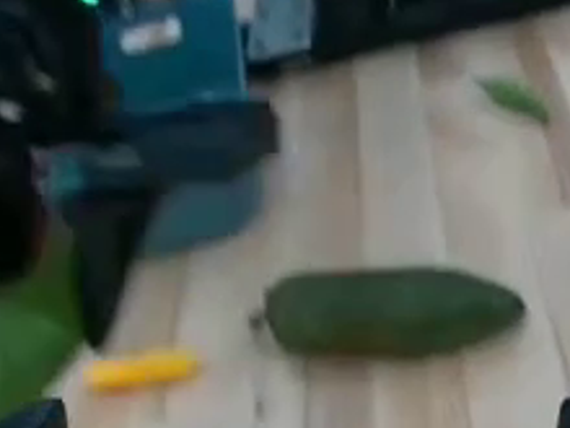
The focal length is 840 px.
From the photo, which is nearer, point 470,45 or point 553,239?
point 553,239

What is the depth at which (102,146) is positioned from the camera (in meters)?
0.296

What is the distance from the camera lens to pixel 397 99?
1.972 feet

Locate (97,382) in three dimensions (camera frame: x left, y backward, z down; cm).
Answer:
(10.3, -44.7, 9.2)

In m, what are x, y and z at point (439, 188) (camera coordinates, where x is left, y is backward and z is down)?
(-0.092, -0.515, -0.014)

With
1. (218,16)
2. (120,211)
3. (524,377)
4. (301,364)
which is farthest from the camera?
(218,16)

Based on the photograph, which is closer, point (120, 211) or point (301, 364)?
point (120, 211)

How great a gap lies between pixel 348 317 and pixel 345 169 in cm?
16.1

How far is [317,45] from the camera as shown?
2.145 feet

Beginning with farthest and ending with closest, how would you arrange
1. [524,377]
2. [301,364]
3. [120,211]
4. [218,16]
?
[218,16]
[301,364]
[524,377]
[120,211]

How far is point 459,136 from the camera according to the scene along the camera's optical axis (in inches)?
21.61

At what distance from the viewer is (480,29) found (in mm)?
641

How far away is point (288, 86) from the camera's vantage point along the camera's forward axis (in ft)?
2.149

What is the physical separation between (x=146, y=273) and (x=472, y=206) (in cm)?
20.2

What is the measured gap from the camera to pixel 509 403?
38.1 cm

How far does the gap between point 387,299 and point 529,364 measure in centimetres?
7.3

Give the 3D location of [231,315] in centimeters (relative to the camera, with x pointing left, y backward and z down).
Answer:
(3.1, -47.7, 5.8)

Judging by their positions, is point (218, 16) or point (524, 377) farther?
point (218, 16)

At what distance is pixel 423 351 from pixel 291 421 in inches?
2.87

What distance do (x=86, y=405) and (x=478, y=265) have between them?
0.741ft

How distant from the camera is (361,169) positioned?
55.0 cm

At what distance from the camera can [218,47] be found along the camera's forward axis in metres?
0.619

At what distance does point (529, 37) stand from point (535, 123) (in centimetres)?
10.6
